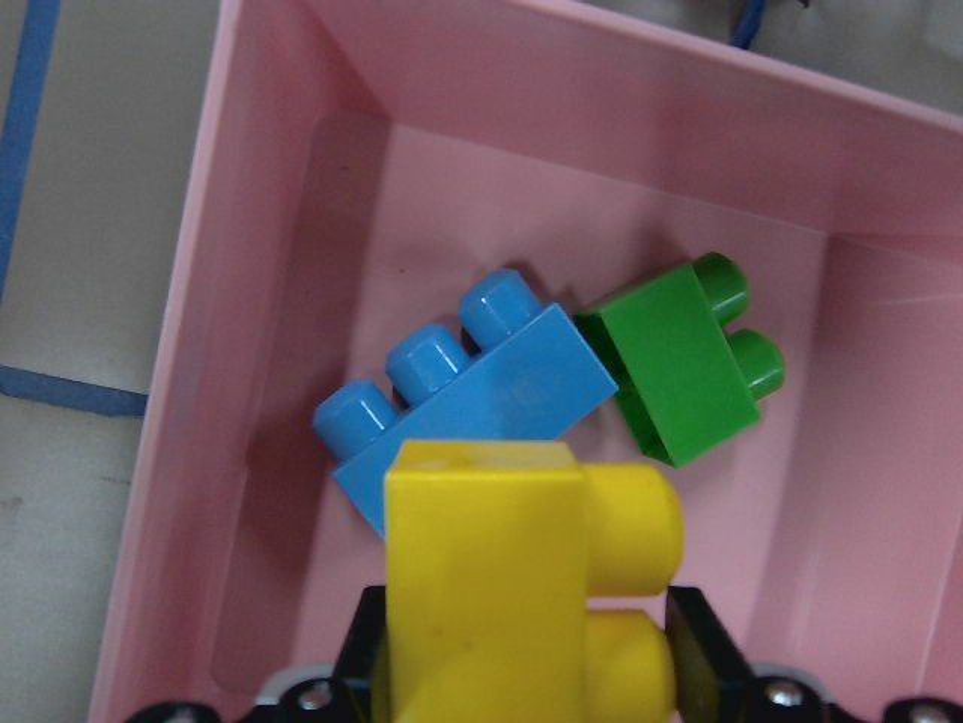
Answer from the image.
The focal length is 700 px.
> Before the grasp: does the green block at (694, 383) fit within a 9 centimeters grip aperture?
yes
